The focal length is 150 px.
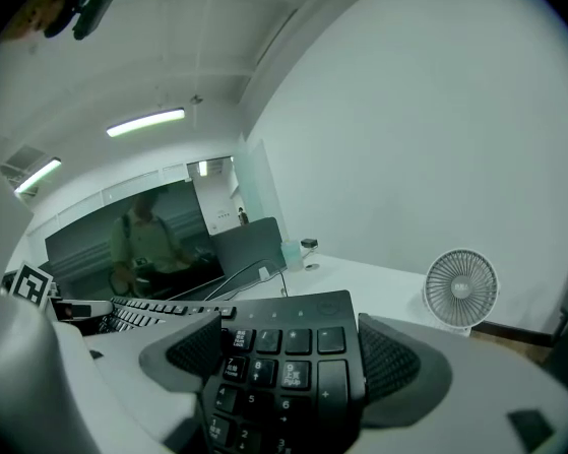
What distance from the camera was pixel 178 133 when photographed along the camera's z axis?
2272 millimetres

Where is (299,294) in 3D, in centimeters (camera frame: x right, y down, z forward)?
(4.8, 21.6, 46.3)

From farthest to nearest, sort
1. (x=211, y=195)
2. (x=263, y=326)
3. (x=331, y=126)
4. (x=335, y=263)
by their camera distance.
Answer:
(x=211, y=195) > (x=331, y=126) > (x=335, y=263) > (x=263, y=326)

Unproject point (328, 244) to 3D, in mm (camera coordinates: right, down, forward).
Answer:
(473, 180, 1569)

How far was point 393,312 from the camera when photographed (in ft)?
0.864

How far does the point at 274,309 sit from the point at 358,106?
4.363ft

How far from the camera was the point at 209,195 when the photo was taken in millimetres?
5188

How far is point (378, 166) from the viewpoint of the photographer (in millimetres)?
919

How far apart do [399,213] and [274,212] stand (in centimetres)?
165.2

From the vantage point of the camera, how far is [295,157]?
5.425ft

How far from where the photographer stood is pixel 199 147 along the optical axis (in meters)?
2.487

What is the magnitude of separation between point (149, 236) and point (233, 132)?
3.126 metres

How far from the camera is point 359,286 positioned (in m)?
0.401

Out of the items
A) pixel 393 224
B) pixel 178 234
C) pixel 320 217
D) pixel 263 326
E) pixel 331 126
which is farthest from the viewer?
pixel 320 217

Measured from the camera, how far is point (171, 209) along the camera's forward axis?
1.376ft

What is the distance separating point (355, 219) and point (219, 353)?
1304 millimetres

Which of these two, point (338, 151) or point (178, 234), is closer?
point (178, 234)

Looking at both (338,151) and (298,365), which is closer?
(298,365)

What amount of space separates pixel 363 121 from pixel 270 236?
3.380 ft

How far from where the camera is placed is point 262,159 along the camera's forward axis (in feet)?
7.187

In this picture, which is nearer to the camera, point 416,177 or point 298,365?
point 298,365

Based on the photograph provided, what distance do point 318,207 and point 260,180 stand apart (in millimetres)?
1054

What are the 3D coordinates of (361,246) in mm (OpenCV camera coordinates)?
(661, 160, 1215)
